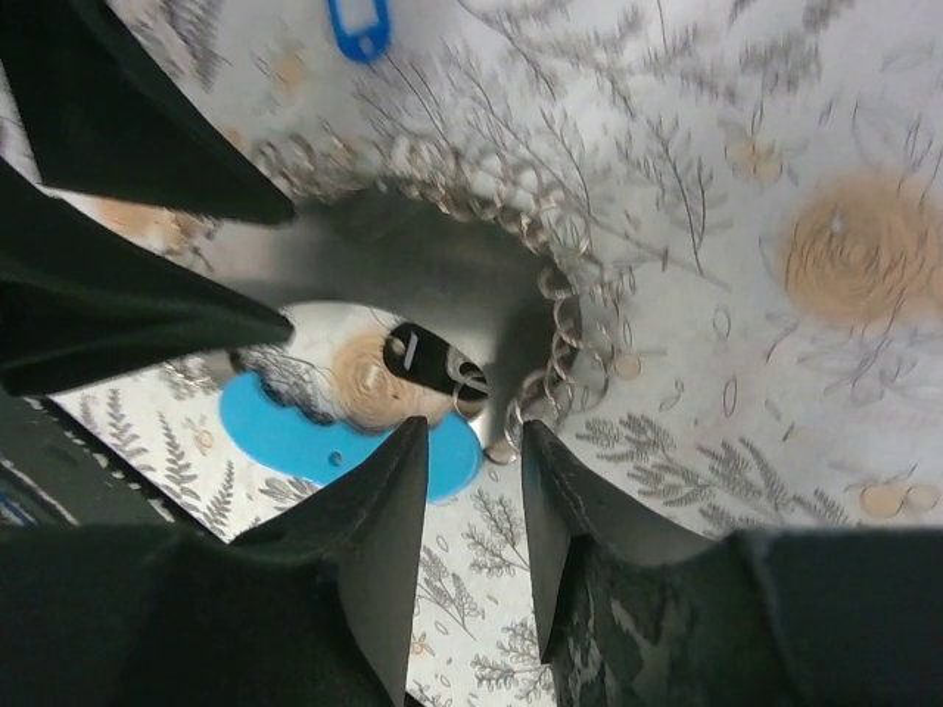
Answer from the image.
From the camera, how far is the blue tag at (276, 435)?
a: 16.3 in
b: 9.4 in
b
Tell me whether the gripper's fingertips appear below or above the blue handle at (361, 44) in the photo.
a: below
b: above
a
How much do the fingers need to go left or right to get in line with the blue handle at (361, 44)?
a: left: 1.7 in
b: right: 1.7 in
a
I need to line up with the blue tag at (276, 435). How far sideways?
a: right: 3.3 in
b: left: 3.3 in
b
